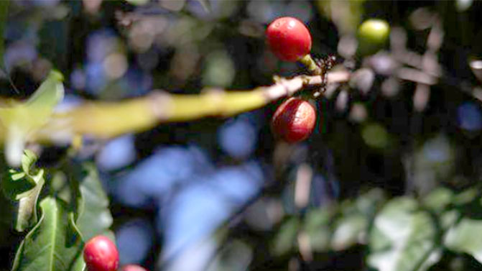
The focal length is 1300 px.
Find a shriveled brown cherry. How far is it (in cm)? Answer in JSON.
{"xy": [294, 120], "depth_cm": 43.2}
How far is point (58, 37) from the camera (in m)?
0.57
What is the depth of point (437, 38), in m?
0.61
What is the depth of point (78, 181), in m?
0.52
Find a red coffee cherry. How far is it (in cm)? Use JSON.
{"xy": [289, 38], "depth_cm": 43.0}
